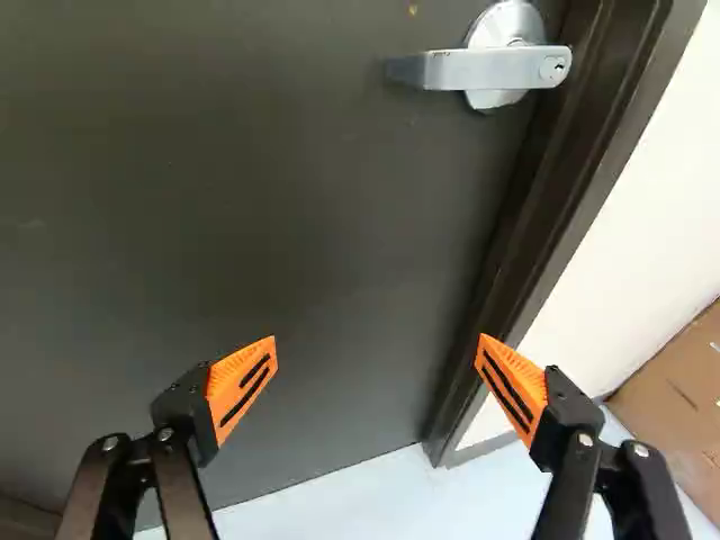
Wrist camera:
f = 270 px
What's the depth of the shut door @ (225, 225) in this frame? 27.2 centimetres
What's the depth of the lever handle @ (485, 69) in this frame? 18.8 centimetres
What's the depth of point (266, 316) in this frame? 35.7 centimetres
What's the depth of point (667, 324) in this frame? 64.2 centimetres
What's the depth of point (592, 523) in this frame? 65.9 centimetres
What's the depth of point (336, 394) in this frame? 52.2 centimetres
